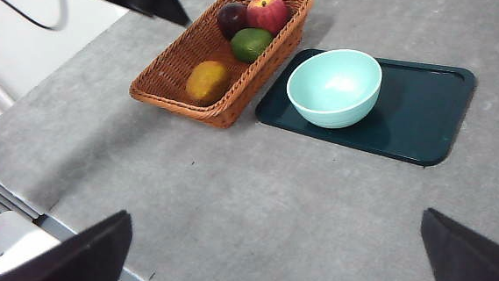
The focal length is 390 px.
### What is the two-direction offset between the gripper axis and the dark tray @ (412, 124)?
Right: 16.7 centimeters, down: 10.1 centimeters

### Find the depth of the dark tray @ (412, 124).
48.7 centimeters

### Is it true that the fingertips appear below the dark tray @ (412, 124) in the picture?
Yes

